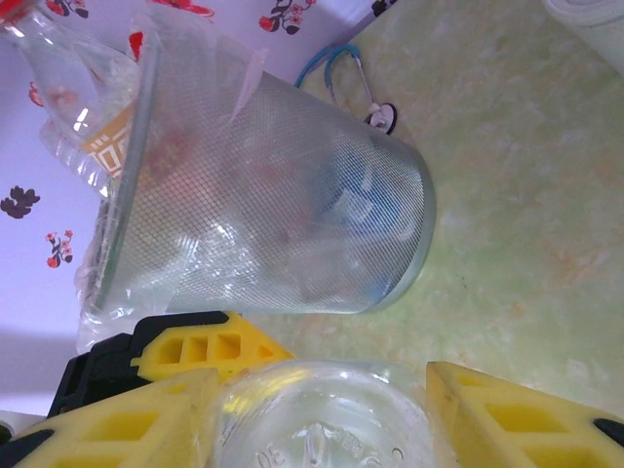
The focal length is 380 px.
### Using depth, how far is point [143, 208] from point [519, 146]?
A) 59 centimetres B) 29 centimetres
B

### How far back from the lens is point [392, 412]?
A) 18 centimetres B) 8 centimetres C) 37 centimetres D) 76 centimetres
B

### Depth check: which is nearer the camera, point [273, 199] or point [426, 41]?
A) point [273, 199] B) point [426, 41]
A

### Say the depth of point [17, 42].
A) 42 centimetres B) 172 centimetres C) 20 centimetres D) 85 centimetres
C

